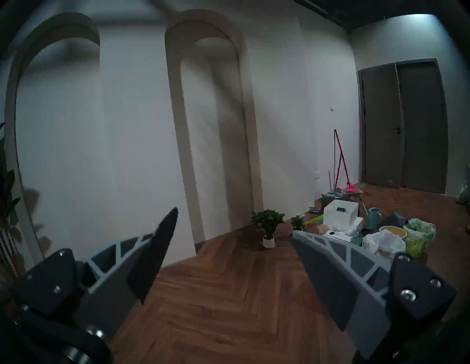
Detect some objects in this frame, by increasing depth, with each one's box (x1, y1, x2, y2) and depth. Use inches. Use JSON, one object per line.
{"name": "white plastic bag", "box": [363, 230, 406, 258], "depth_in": 36.3}
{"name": "white box", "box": [323, 230, 351, 243], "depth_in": 49.7}
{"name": "white box", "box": [323, 199, 359, 231], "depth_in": 53.4}
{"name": "watering can", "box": [361, 200, 382, 230], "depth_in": 60.4}
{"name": "green potted plant", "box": [252, 210, 285, 248], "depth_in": 64.1}
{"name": "green potted plant", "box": [291, 215, 305, 231], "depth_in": 65.6}

